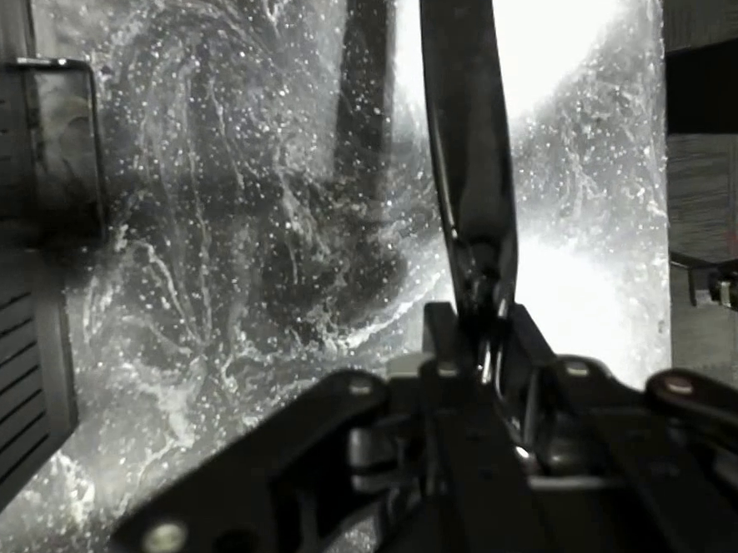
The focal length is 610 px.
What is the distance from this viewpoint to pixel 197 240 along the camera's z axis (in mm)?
264

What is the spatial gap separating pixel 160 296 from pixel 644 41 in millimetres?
232

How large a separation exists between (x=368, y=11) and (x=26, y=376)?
0.194m

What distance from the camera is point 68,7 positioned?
0.239m

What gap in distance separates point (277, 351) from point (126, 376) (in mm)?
69

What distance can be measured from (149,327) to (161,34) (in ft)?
0.406

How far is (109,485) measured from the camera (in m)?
0.289

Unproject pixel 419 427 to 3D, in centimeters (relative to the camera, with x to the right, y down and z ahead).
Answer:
(1.0, 3.0, 12.1)

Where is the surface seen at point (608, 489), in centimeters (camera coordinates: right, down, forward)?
(3.6, 3.2, 9.3)

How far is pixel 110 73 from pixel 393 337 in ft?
0.534

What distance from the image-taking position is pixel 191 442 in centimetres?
28.6

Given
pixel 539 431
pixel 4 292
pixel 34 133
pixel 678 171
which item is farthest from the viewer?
pixel 678 171

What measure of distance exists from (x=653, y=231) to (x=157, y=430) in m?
0.243

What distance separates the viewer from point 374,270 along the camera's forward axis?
0.272 metres

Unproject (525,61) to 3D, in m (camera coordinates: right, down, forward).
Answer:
(0.065, -0.089, 0.254)

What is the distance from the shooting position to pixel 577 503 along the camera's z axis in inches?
3.62

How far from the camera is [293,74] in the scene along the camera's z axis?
0.821 feet

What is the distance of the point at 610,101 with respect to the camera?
0.260m

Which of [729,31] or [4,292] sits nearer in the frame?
[4,292]

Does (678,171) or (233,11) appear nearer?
(233,11)

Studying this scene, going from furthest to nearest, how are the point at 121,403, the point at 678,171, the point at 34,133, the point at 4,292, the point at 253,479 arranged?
1. the point at 678,171
2. the point at 121,403
3. the point at 34,133
4. the point at 4,292
5. the point at 253,479

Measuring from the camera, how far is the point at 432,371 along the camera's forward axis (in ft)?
0.418

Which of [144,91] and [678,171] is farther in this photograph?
[678,171]
